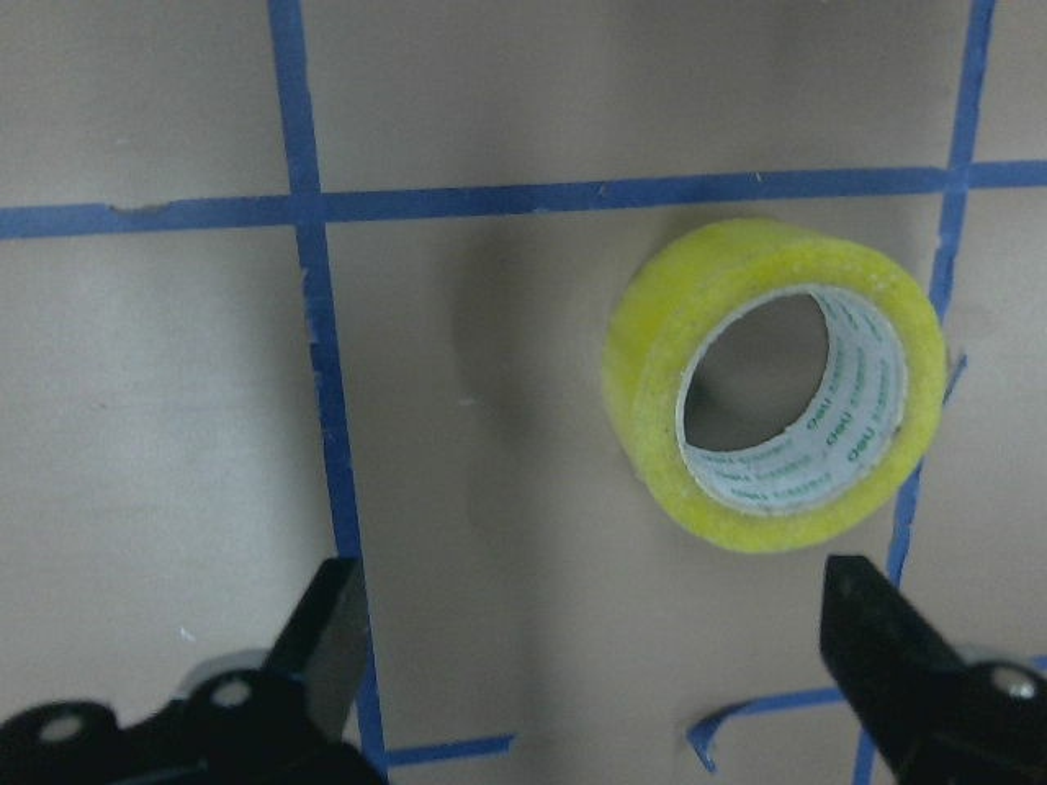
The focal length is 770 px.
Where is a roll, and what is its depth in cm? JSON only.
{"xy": [797, 489], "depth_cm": 28.6}
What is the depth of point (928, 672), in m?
0.107
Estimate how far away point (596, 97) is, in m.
0.262
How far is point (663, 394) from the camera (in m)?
0.249
